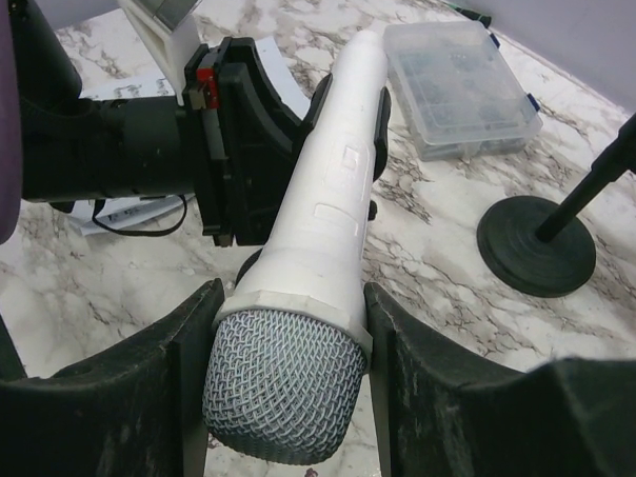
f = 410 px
If I'm looking through this camera, how far away is the white microphone @ (334, 183)? A rough figure will do. Spell it out.
Answer:
Six inches.
What is the depth value of point (128, 107)? A rough figure will do. Spell it out.
Answer:
Nine inches.
At what distance from the camera does point (77, 283) appear? A rough figure will do. Spell it out.
Answer:
Fifteen inches.
Point (110, 185) vs point (353, 333): how much deeper into the scene is the first? A rough figure will do. Spell it out.
Answer:
Four inches.
camera to point (349, 25) distance pls
A rough figure will do. Spell it out.
Answer:
Twenty-four inches.
Which has the larger depth value, point (266, 24) or point (598, 463)?
Answer:
Point (266, 24).
